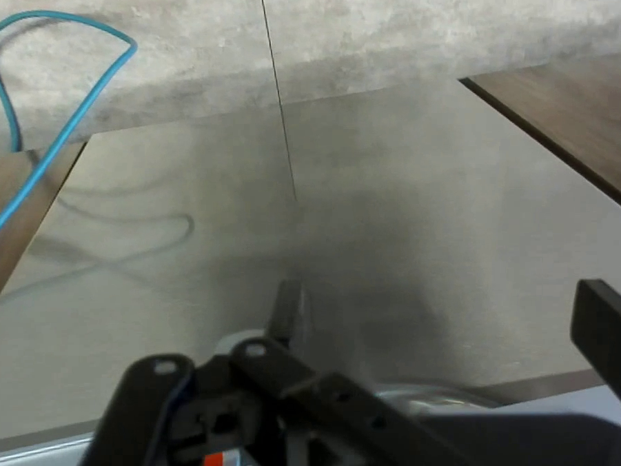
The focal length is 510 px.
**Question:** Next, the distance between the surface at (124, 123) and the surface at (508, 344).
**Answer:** 70.4 centimetres

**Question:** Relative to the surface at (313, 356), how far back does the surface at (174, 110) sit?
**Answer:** 47.0 centimetres

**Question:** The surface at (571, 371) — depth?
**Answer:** 32.5 centimetres

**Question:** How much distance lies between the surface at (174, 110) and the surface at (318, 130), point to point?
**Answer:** 27.1 centimetres

